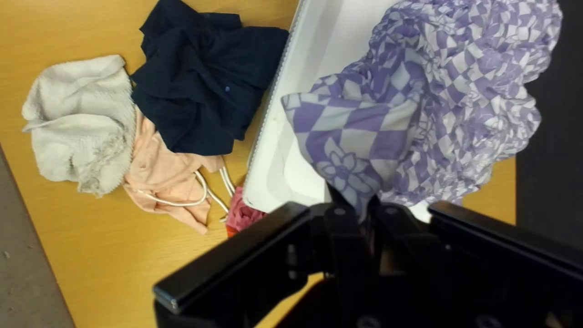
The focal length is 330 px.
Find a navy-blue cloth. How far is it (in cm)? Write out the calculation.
Pixel: (203, 78)
Endpoints: (144, 63), (260, 101)
Span in the image = √((260 − 144)² + (101 − 63)²) = 122 px
Actual span ≈ 17.7 cm
Depth = focal length × actual span ÷ span in the image = 330 × 17.7 ÷ 122 = 47.9 cm
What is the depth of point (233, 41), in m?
0.507
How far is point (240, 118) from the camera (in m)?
0.514
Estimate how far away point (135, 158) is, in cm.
55.3
